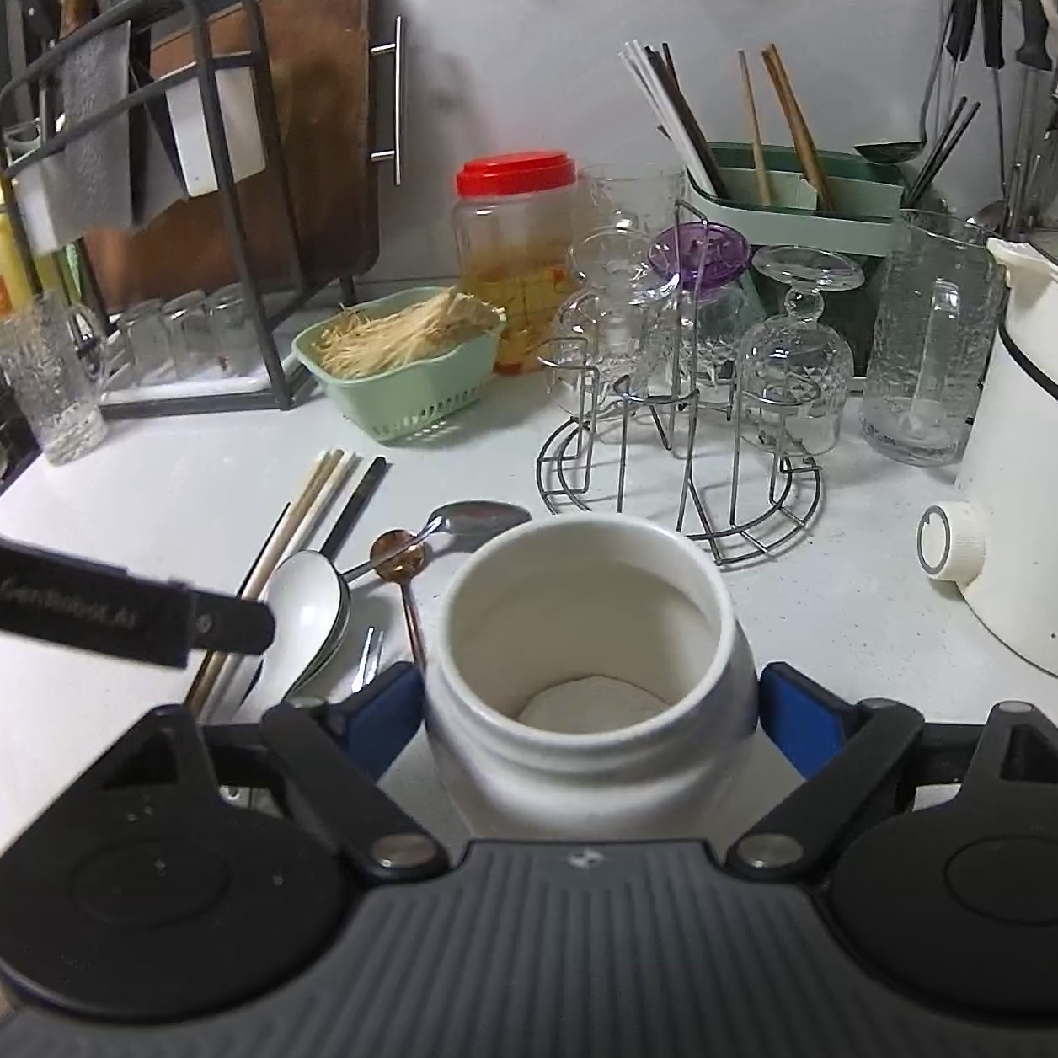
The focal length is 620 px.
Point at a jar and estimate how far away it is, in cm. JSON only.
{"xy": [588, 641], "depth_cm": 15.6}
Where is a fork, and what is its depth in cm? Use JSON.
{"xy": [369, 654], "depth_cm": 27.8}
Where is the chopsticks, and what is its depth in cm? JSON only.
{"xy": [310, 523], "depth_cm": 34.8}
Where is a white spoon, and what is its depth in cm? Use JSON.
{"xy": [310, 603], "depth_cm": 27.1}
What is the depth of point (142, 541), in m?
0.35
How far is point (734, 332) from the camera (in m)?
0.34
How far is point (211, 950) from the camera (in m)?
0.04
